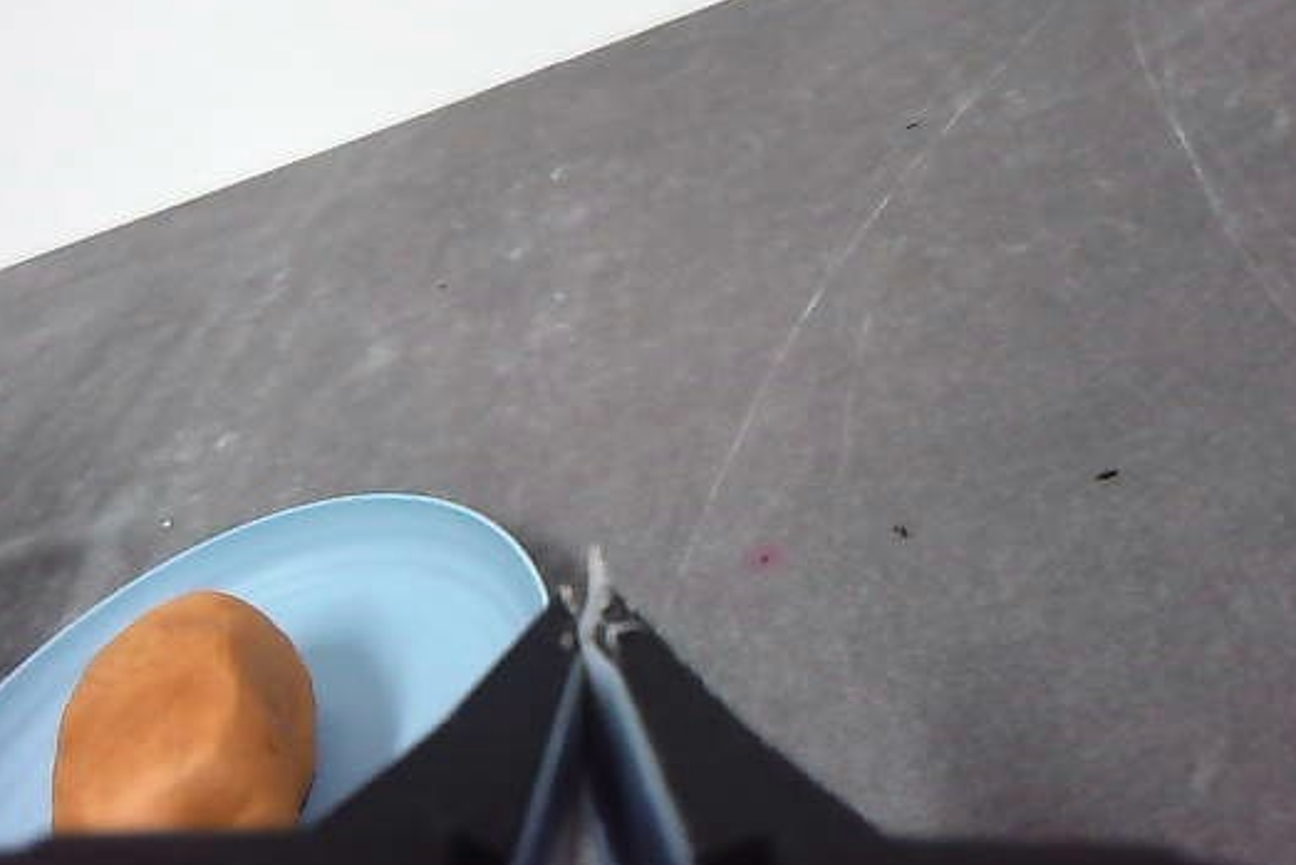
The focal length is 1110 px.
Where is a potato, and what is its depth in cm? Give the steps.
Position in the image: (187, 717)
Opposite edges: (62, 714), (315, 708)
Size in the image = √((315 − 62)² + (714 − 708)²) = 253 px
Real size ≈ 6.0 cm
Distance from the camera = focal length × real size ÷ size in the image = 1110 × 6.0 ÷ 253 = 26.3 cm
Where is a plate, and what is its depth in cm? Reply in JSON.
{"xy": [397, 571], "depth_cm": 34.3}
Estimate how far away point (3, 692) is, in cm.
34.0
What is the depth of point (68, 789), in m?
0.246
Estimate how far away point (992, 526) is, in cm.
28.2
